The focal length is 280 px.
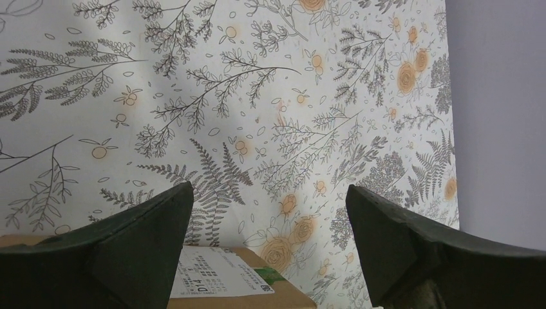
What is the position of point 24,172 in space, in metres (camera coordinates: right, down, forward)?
(-0.152, 0.009, 0.167)

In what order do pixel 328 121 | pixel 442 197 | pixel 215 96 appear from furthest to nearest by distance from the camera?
1. pixel 442 197
2. pixel 328 121
3. pixel 215 96

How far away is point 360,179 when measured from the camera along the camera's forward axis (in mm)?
342

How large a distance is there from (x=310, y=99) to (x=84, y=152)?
0.20 m

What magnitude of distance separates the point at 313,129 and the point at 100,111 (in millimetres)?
190

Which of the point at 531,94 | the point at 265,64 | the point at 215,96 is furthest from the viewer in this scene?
the point at 531,94

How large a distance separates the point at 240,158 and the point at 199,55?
0.297 ft

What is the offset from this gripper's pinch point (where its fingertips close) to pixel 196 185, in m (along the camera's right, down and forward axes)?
(-0.062, 0.005, 0.079)

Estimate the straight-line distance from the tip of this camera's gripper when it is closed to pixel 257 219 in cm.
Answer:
12.5

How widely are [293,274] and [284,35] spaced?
0.25 meters

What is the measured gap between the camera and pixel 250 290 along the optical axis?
0.18 meters

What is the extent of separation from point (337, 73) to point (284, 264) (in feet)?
0.69

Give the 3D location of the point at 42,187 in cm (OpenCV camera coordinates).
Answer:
(-14.6, 1.9, 17.3)

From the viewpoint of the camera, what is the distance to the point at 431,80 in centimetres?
39.7

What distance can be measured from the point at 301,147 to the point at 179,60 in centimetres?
14.0

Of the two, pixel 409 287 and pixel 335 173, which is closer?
pixel 409 287

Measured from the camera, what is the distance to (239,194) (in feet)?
0.83

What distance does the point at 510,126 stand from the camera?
410 mm

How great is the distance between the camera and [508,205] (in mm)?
459

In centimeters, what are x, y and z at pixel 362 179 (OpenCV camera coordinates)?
(10.9, 2.7, 34.4)

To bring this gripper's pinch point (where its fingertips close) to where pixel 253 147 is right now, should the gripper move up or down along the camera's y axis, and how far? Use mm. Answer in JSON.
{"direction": "up", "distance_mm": 28}

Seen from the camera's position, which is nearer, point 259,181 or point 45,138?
point 45,138

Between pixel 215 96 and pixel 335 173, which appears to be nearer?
pixel 215 96

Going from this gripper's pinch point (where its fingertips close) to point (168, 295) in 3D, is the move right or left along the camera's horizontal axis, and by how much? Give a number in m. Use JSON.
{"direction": "left", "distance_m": 0.043}

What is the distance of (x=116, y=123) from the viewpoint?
190 millimetres

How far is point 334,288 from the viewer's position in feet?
1.14

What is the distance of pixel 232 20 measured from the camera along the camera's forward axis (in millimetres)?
224
